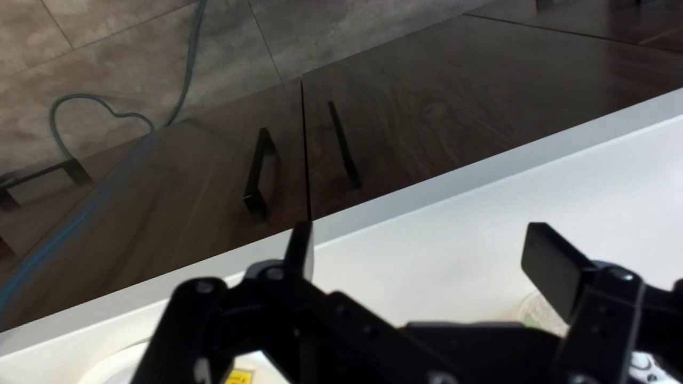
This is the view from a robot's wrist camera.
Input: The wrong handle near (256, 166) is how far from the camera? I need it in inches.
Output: 18.7 inches
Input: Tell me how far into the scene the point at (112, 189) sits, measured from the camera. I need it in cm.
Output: 71.9 centimeters
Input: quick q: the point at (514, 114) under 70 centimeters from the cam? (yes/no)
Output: Yes
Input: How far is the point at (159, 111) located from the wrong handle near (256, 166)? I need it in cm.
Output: 74.9 centimeters
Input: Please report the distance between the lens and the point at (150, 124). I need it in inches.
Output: 43.0 inches
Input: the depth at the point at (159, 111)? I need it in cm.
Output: 107.8 centimeters
